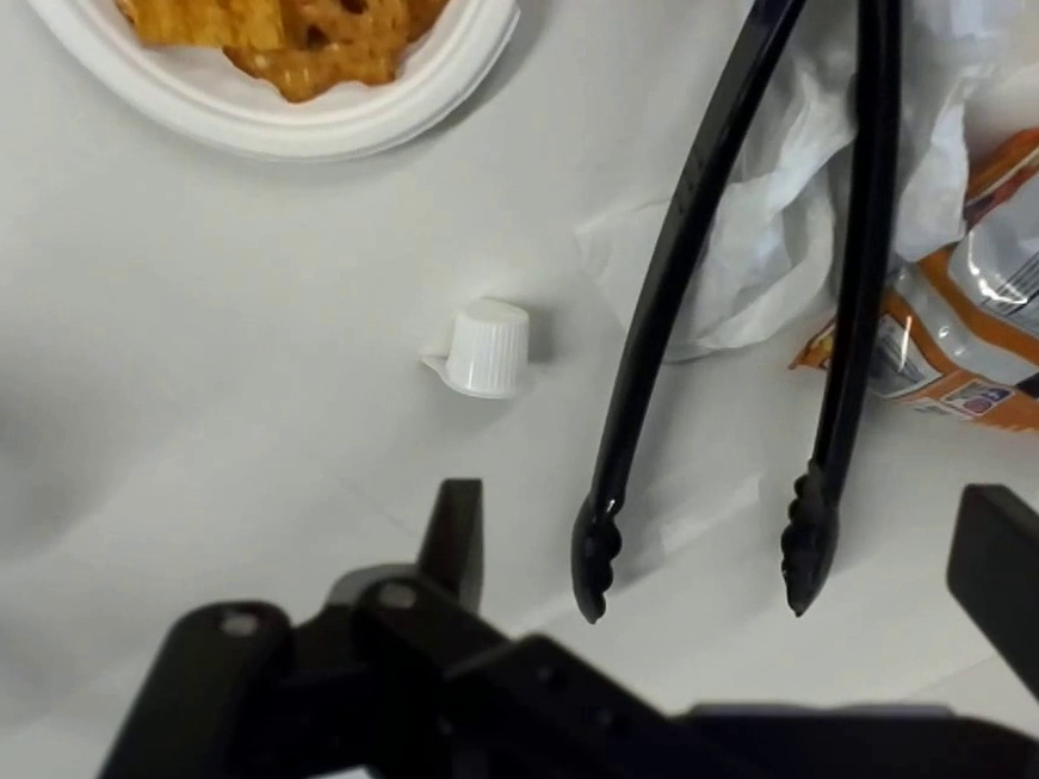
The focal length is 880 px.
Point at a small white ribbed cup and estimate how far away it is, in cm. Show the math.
Pixel: (481, 371)
Endpoints: (469, 395), (493, 300)
Size in the image = sqrt((493 - 469)^2 + (395 - 300)^2) = 98 px
Actual size: about 3.6 cm
Distance = focal length * actual size / size in the image = 880 * 3.6 / 98 = 32.3 cm
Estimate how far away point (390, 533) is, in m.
0.404
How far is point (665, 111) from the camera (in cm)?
29.4
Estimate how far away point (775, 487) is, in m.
0.406
